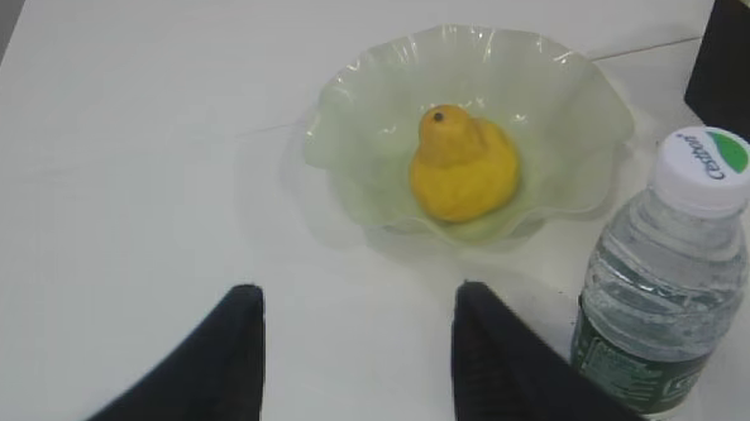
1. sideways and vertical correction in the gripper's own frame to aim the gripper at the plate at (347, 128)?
0.4cm left / 7.3cm down
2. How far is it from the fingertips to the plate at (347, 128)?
around 36.2cm
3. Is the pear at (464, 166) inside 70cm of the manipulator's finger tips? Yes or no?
yes
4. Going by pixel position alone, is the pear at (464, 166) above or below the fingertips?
above
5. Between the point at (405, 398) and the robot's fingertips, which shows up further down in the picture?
the point at (405, 398)
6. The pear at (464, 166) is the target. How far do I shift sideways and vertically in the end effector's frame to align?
7.2cm right / 7.1cm down
